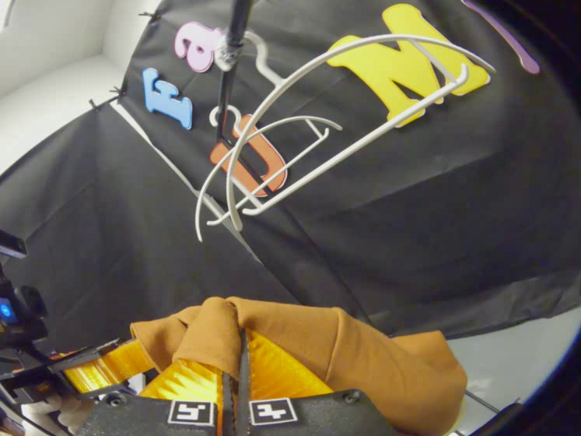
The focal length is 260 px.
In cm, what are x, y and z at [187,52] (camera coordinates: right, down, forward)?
(-31.7, -69.0, 66.0)

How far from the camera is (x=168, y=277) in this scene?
3.119 ft

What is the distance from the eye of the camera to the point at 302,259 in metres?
1.07

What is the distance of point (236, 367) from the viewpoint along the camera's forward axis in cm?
9.7

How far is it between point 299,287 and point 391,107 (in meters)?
1.00

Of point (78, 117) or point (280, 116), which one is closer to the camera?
point (280, 116)

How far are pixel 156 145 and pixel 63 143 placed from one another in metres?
0.51

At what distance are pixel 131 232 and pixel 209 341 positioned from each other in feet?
3.36

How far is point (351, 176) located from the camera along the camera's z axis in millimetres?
735

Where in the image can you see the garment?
(355, 359)

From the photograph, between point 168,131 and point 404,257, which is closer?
point 404,257

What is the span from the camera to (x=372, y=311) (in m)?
1.13

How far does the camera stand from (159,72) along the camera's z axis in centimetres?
76.0

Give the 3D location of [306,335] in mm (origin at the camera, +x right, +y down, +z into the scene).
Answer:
(14, 85, 146)

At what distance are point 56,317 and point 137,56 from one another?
1.43m

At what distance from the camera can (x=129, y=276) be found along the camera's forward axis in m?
0.90

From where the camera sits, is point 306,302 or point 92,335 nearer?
point 92,335

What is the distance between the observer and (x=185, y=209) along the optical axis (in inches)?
39.71
